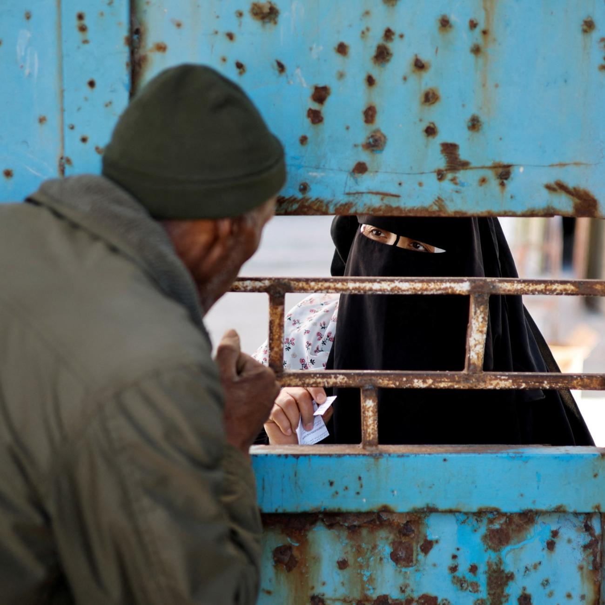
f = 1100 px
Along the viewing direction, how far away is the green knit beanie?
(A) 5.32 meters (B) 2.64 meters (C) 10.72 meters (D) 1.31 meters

D

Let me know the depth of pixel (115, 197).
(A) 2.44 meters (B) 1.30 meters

B

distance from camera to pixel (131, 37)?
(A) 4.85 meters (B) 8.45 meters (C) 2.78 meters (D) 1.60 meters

D

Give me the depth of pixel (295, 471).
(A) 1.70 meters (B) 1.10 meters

A

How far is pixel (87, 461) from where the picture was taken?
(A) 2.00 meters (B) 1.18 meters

B

